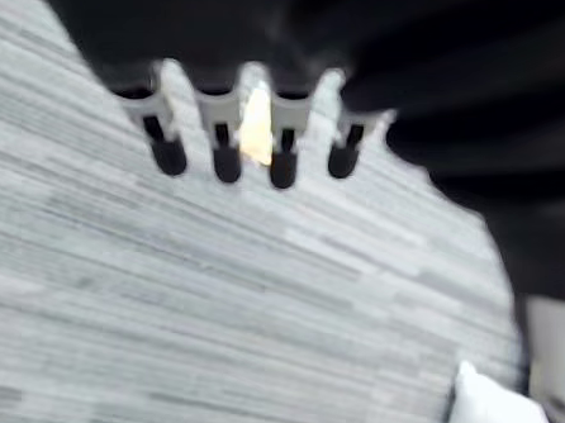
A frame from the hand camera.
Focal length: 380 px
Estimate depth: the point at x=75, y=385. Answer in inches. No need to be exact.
The camera is 18 inches from the point at x=75, y=385.
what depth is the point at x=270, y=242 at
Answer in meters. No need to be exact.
0.62 meters, roughly.
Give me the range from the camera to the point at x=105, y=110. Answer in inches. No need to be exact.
About 20 inches.
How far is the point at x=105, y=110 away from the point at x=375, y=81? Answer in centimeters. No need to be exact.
roughly 53 centimeters
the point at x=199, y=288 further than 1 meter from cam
no
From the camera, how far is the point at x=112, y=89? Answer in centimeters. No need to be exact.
Looks like 13 centimeters.
